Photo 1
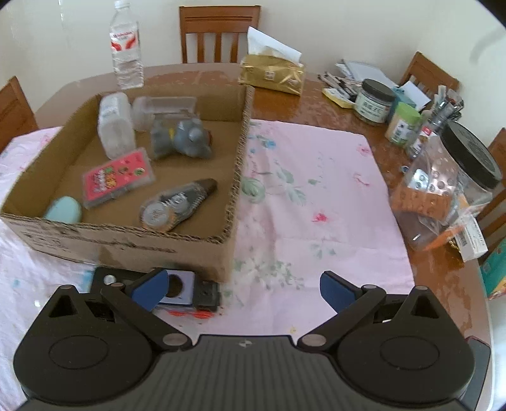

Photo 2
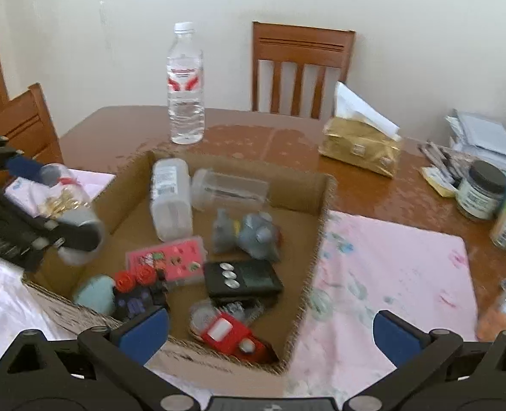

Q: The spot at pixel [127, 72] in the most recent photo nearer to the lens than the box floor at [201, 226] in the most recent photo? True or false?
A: False.
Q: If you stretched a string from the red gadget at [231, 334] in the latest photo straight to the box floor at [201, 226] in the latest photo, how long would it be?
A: 183 mm.
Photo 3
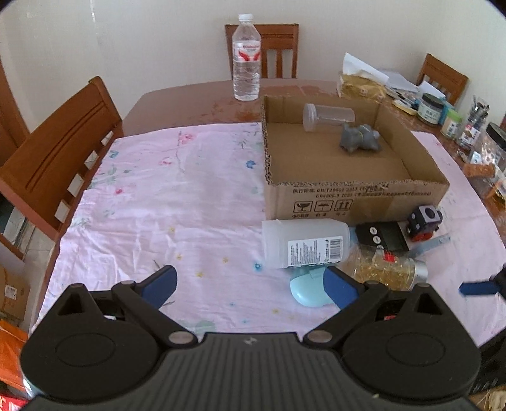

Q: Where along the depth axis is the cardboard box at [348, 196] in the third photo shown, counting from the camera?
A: 240 mm.
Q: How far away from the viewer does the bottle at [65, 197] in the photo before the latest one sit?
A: 204 mm.
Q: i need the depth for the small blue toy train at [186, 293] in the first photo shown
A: 152 mm.
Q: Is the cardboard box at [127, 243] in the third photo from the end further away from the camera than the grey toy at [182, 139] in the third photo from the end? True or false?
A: False.
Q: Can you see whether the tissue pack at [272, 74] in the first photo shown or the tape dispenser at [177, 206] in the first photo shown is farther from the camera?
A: The tissue pack.
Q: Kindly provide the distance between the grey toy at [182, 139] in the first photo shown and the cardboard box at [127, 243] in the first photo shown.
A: 146 mm.
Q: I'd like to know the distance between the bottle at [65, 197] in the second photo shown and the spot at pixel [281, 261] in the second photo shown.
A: 223 mm.
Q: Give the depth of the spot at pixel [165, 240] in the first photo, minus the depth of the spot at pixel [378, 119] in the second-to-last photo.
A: -296 mm.
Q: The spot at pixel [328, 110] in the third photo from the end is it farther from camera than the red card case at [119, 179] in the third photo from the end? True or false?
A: True.
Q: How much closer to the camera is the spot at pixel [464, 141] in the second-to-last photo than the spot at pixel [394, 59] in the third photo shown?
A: 152 mm.
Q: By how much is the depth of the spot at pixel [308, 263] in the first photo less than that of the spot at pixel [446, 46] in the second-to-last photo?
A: 739 mm.
